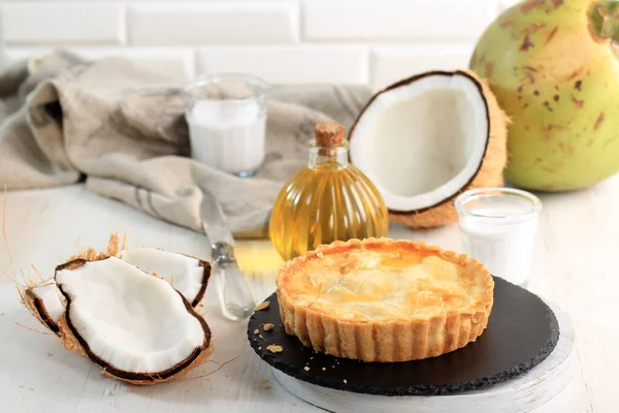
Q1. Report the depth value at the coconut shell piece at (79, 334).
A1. approximately 33.1in

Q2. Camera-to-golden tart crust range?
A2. approximately 33.1in

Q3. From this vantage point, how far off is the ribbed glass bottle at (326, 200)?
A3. approximately 38.4in

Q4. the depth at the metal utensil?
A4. approximately 38.6in

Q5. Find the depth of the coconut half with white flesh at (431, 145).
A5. approximately 43.9in

